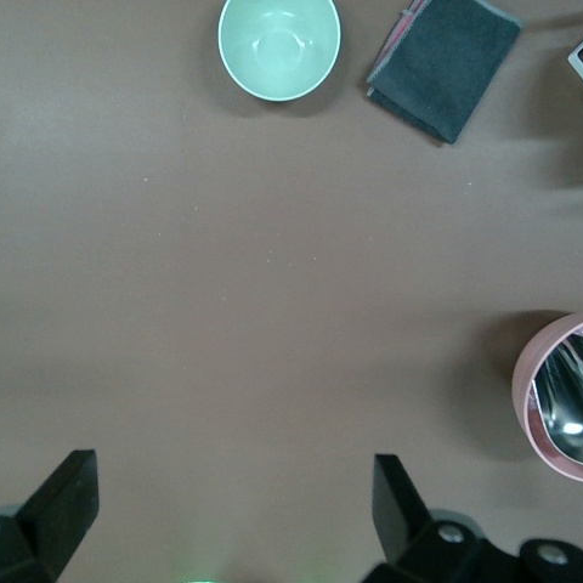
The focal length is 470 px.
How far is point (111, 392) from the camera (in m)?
0.596
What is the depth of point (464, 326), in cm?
57.4
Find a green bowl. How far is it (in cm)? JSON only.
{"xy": [278, 44], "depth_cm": 50.2}
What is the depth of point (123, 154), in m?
0.535
